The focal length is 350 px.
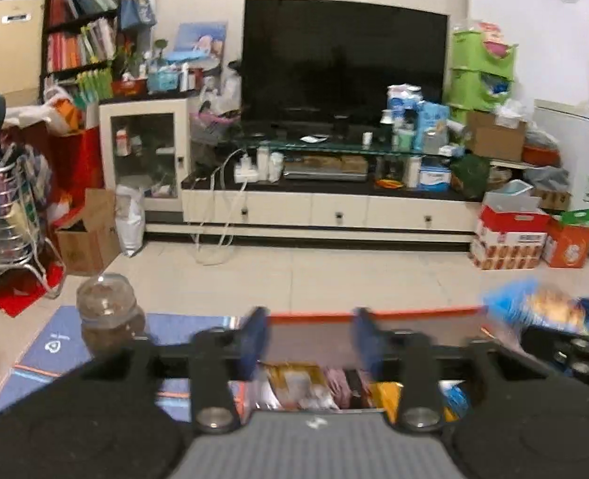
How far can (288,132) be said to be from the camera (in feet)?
5.124

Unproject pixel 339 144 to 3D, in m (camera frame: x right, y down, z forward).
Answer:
(0.193, -0.415, 1.488)

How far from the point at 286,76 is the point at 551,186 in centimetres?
141.2

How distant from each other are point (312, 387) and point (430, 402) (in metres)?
0.230

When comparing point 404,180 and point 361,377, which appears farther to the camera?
point 404,180

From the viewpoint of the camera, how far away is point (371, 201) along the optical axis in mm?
1443

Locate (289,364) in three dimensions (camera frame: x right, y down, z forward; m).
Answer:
(-0.005, 0.103, 0.277)

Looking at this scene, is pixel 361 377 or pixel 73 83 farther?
pixel 73 83

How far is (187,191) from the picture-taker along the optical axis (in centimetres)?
147.1

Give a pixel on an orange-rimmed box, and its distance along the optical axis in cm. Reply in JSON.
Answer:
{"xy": [309, 317], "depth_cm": 32.9}

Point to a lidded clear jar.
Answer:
(109,317)

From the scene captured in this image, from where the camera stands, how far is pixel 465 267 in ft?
4.641

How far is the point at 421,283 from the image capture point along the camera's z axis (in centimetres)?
131.8

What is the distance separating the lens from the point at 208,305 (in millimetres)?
1192

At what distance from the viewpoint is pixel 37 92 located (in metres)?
1.532

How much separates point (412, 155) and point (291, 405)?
137.1 centimetres

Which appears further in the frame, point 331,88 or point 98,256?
point 331,88

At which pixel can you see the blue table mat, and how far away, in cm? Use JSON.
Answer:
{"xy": [50, 341], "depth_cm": 39.1}

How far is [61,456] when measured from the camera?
4.1 centimetres

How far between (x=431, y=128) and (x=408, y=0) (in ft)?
2.978
